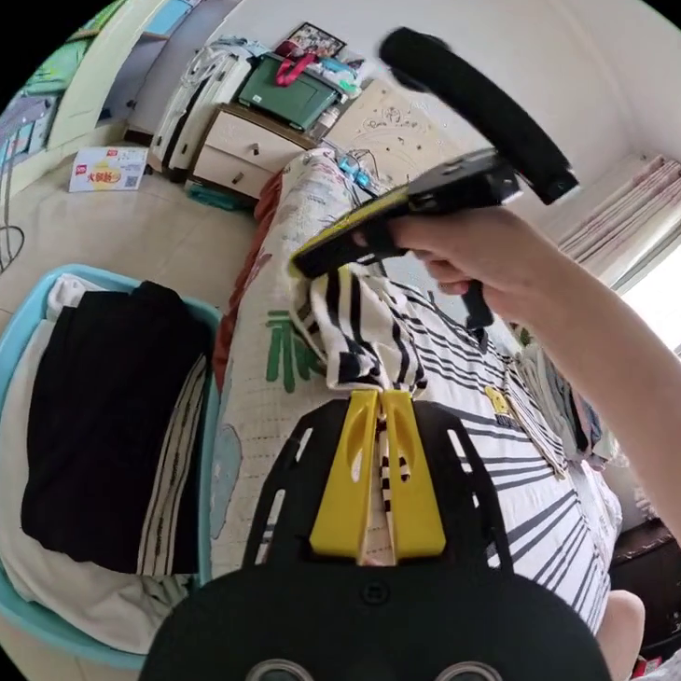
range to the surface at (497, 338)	0.822 m
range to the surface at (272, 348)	0.257 m
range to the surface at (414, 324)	0.399 m
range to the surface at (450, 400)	0.307 m
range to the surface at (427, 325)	0.436 m
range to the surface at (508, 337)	1.048 m
